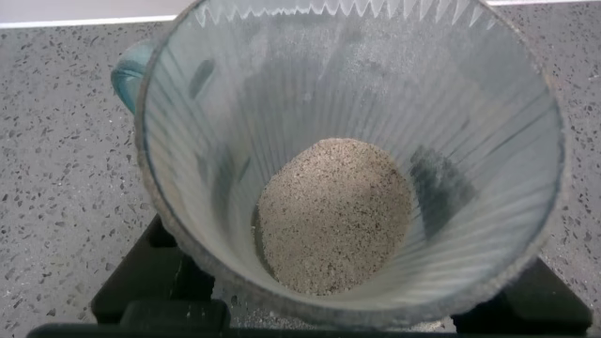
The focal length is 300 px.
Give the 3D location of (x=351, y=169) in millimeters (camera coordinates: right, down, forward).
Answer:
(30, 1, 159)

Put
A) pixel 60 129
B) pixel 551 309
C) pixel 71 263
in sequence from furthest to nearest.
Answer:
pixel 60 129
pixel 71 263
pixel 551 309

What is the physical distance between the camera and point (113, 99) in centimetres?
18.8

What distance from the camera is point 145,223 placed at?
0.154 m

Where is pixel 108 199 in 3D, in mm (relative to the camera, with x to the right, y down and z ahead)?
(-98, 17, 159)

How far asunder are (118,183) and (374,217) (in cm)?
13.7

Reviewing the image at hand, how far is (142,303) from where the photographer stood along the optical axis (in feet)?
0.203

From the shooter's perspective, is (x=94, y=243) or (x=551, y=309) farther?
(x=94, y=243)

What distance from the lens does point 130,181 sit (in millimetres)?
164

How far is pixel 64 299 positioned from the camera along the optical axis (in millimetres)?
136

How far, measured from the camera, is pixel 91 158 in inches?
6.66

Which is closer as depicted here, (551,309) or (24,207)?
(551,309)

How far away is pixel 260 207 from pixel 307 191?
26 mm

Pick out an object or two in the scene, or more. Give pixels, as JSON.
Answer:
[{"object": "cup", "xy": [470, 122]}]

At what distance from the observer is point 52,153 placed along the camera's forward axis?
170 mm

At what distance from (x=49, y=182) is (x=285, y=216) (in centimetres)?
12.8

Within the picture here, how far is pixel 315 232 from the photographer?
15.3 cm

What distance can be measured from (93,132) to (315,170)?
0.132 m
